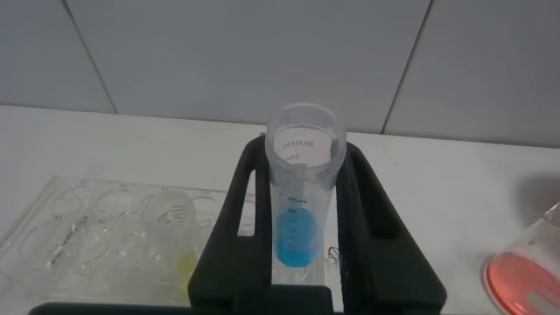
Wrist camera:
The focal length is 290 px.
1. Let me know the depth of the surface at [437, 154].
0.385 m.
2. Range to the container at [528, 273]?
0.267 m.
3. The container at [528, 273] from the surface at [470, 220], distance?
0.066 m.
4. am i right that the surface at [229, 244] is further from camera than the surface at [461, 128]
(Y/N)
N.
5. distance camera the surface at [470, 220]
0.313 m.
6. Does the camera see the surface at [159, 43] at a greater distance than the surface at [339, 144]? (Y/N)
Y.
7. how far is it the surface at [339, 144] to the surface at [159, 43]
0.319 m.
8. Give the depth of the surface at [423, 220] relative to the camera.
0.311 m.
